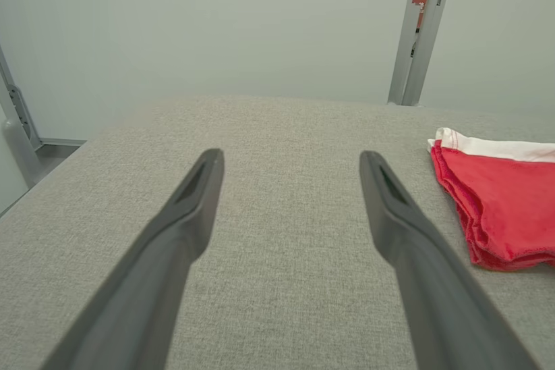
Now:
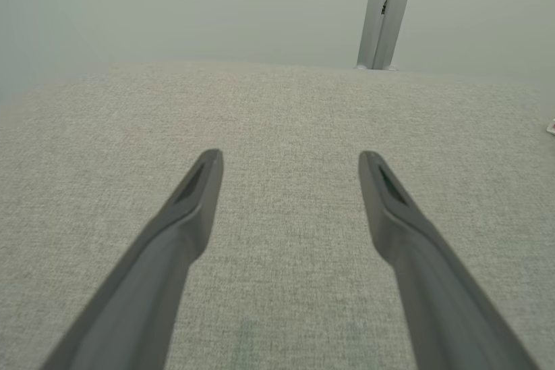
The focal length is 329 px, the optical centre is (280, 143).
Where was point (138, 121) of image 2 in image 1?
[225, 140]
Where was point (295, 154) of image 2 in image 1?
[348, 167]
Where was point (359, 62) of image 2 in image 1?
[390, 100]
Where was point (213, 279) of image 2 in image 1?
[298, 244]
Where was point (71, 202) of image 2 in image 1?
hidden
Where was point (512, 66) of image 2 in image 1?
[533, 105]
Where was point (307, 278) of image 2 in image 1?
[363, 246]
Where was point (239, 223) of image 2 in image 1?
[311, 211]
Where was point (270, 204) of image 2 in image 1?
[333, 199]
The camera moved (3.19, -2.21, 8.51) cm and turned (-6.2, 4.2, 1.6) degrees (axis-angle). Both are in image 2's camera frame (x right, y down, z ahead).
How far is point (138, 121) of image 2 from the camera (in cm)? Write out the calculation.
In image 1: (225, 140)
Lens distortion: small
With the camera's turn undone = (225, 140) rotated by (6.2, -4.2, -1.6) degrees = (199, 106)
Shift in x = 199 - 138 = 61 px
Pixels from centre = 199 - 280 = -81 px
Depth = (focal length · move right - pixels from centre · move ahead) / shift = (329 · 3.19 - (-81) · 8.51) / 61 = (1049.51 - (-689.31)) / 61 = 1738.82 / 61 = 28.5 cm
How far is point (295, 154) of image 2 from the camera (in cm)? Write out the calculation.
In image 1: (348, 167)
Lens distortion: small
With the camera's turn undone = (348, 167) rotated by (6.2, -4.2, -1.6) degrees = (323, 130)
Shift in x = 323 - 295 = 28 px
Pixels from centre = 323 - 280 = 43 px
Depth = (focal length · move right - pixels from centre · move ahead) / shift = (329 · 3.19 - 43 · 8.51) / 28 = (1049.51 - 365.93) / 28 = 683.58 / 28 = 24.4 cm
